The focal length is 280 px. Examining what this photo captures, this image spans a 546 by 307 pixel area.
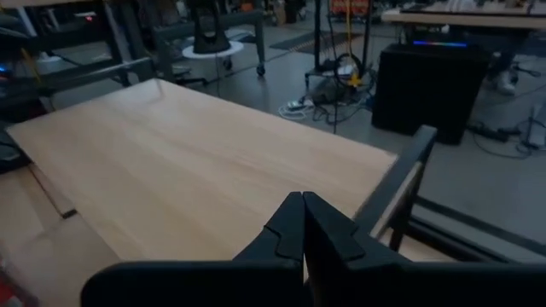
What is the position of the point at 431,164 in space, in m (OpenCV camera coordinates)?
(0.969, 0.055, 1.717)

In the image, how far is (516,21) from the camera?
1.53 meters

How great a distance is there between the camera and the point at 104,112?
35.1 centimetres

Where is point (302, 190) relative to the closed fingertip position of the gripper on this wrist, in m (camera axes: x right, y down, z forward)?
(0.010, 0.008, 0.101)

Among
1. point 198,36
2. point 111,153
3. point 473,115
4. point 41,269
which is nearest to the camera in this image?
point 111,153

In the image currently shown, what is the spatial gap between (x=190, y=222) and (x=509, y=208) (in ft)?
5.70

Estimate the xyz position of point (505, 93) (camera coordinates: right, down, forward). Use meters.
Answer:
(2.011, -0.541, 2.403)

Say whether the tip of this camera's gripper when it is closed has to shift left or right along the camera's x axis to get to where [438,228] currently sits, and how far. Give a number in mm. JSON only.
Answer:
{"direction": "right", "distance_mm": 185}

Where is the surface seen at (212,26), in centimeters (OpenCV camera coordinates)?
(-39.9, -81.8, 175.3)

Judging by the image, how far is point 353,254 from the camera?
0.06m

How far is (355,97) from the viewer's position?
2.50 meters

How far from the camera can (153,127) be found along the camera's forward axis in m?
0.31

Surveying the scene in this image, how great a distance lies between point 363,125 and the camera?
2.14m

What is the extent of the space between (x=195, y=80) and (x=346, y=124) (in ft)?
5.63

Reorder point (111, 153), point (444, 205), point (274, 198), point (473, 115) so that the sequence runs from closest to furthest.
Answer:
point (274, 198) < point (111, 153) < point (444, 205) < point (473, 115)

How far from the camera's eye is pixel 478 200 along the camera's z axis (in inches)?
56.78

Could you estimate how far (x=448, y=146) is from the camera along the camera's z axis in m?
1.86

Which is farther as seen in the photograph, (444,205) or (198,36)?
(198,36)

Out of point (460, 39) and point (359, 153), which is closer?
point (359, 153)

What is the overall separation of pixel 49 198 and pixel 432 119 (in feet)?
6.53

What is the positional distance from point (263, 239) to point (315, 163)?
17.2cm

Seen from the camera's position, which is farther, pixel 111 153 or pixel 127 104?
pixel 127 104

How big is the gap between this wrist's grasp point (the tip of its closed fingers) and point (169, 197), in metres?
0.14

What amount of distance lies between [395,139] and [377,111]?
0.24 metres

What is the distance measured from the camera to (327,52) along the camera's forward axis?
3337mm

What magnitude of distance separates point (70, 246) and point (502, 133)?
7.969 feet

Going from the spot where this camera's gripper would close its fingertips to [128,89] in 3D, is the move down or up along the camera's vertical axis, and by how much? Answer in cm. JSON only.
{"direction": "up", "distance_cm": 11.7}
